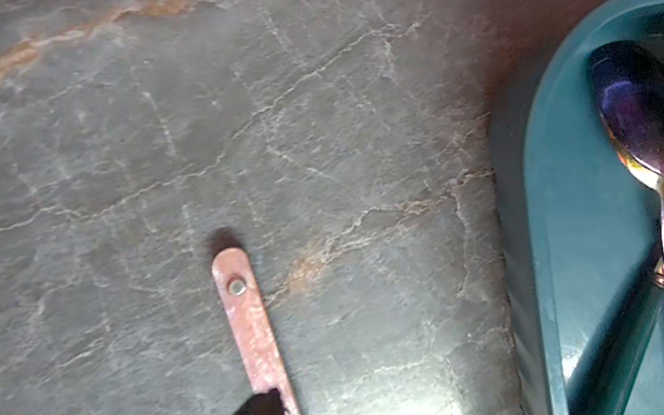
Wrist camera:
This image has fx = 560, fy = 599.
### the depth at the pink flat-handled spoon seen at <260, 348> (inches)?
about 8.5 in

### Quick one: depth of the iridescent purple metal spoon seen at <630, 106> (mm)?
about 206 mm

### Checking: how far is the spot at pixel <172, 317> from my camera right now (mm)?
about 221 mm

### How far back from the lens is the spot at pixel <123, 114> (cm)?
about 20.7 cm

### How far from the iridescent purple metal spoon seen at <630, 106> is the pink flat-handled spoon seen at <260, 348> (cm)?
about 16.3 cm

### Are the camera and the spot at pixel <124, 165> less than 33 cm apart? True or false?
true

